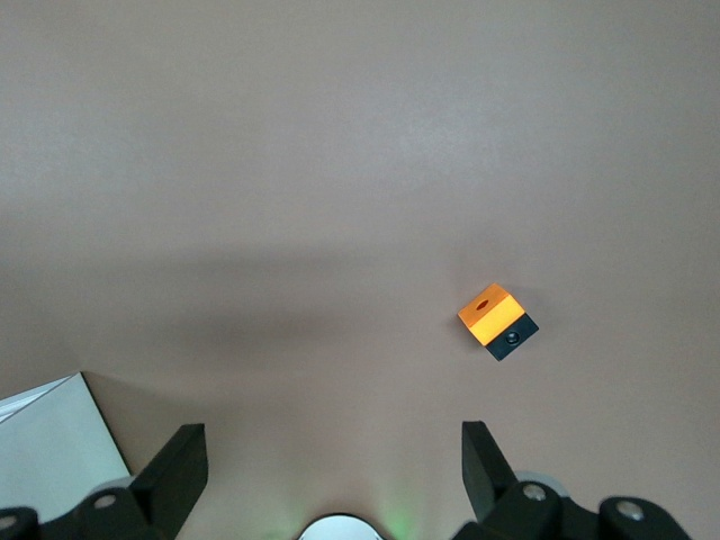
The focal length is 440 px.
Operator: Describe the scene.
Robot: A small orange and black block sits on a plain greyish-beige surface. Two dark gripper fingers reach in from the bottom corners, with a rounded white shape between them at the bottom edge. A pale, flat-sided object is partly visible at the lower left.
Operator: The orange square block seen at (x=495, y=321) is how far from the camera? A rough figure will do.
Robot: approx. 575 millimeters
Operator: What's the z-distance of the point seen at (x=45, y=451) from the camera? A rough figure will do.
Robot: approx. 564 millimeters
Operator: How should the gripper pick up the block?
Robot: Line the fingers up with two opposite sides of the block and close them gently.
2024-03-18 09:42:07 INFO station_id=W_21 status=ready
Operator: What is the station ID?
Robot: The station ID is W_21.
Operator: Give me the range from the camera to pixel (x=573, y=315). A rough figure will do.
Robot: approx. 648 millimeters
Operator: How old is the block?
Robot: I can't tell its age from the photo.
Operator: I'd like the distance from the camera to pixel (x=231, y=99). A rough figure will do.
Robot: approx. 593 millimeters
